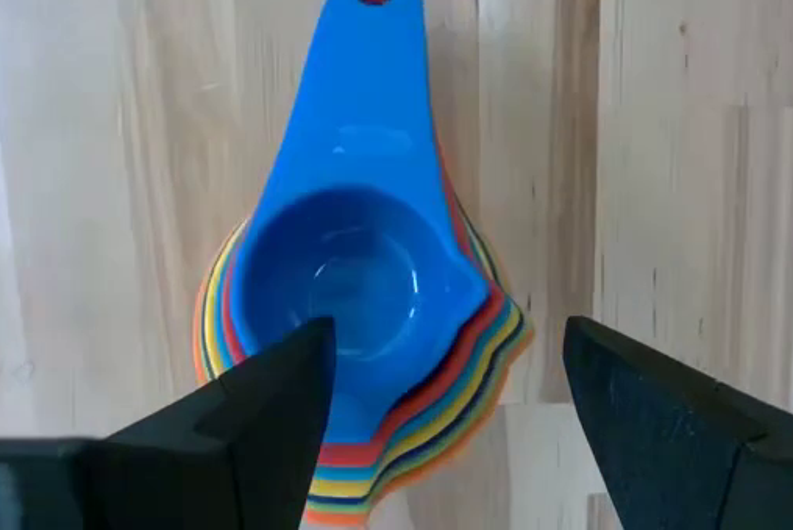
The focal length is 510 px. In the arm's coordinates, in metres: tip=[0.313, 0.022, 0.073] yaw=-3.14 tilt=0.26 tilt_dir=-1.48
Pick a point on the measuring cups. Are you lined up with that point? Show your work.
Measuring cups: at (345, 280)
Going straight down, the gripper lands at: (456, 336)
Offset right in the picture ~ -0.026 m
Offset up in the picture ~ 0.011 m
Picture right, in the arm's axes = (cos(yaw), sin(yaw)) = (cos(-3.14), sin(-3.14)) = (-1.000, -0.002)
Picture up, in the arm's axes = (-sin(yaw), cos(yaw)) = (0.002, -1.000)
Move = offset right * picture right + offset up * picture up = -0.026 * (-1.000, -0.002) + 0.011 * (0.002, -1.000) = (0.026, -0.011) m
Target = tip + move = (0.313, 0.022) + (0.026, -0.011) = (0.339, 0.011) m
Distance to move = sqrt(0.026**2 + (-0.011)**2) = 0.028 m
Lined up (within 0.02 m)? 0.028 >= 0.02, so no
